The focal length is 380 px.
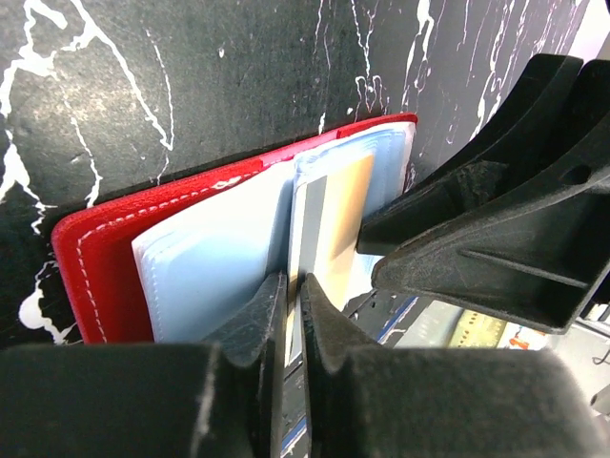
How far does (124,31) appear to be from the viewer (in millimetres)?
73

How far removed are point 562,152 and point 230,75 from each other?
14.6cm

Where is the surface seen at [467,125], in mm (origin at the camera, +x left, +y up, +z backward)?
(-129, 81, -283)

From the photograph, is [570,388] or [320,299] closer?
[570,388]

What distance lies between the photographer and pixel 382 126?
0.161 meters

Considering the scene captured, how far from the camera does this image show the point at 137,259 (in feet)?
0.288

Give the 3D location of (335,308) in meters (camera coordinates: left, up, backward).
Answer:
(-0.010, -0.021, -0.103)

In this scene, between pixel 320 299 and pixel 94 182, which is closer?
pixel 94 182

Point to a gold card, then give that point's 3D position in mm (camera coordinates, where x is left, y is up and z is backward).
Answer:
(335, 215), at (-15, 7, -151)

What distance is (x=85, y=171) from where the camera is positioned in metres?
0.077

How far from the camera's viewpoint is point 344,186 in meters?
0.148

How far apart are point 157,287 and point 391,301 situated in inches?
9.98

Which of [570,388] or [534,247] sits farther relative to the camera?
[534,247]

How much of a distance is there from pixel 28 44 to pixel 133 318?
0.065 meters

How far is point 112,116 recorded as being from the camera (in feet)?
0.254

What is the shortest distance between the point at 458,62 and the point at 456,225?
0.413ft

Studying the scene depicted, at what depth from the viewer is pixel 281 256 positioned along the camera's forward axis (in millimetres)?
138

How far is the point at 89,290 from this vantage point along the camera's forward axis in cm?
8.5
